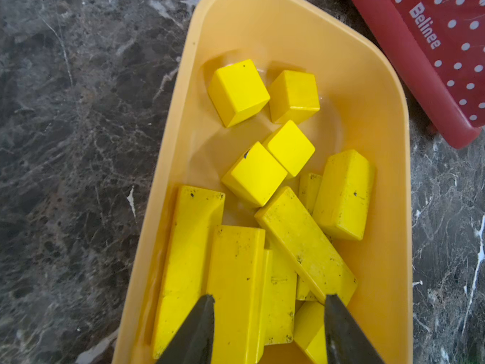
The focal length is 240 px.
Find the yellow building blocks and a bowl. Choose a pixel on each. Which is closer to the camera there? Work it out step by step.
Yellow building blocks: at (256, 175), depth: about 16.1 cm
Bowl: at (381, 82), depth: about 19.3 cm
Comparison: 16.1 < 19.3
Closer to the camera: yellow building blocks
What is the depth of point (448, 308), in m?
0.27
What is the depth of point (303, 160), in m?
0.18
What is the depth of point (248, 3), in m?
0.15
